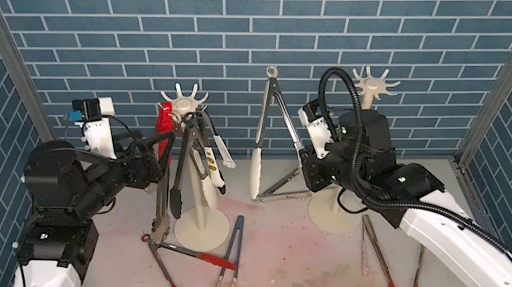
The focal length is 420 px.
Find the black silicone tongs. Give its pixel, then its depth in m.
(195, 127), 0.758 m
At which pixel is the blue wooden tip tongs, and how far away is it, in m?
(240, 219), 1.084 m
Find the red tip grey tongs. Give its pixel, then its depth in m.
(218, 261), 1.004 m
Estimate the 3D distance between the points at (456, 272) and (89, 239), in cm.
46.5
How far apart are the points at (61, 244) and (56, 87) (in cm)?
70.7
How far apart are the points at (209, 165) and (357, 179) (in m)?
0.33
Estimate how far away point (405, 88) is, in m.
1.08
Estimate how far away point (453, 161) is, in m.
1.26
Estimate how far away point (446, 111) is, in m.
1.15
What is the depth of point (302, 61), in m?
1.03
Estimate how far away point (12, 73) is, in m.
1.02
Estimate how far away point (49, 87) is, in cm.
108.7
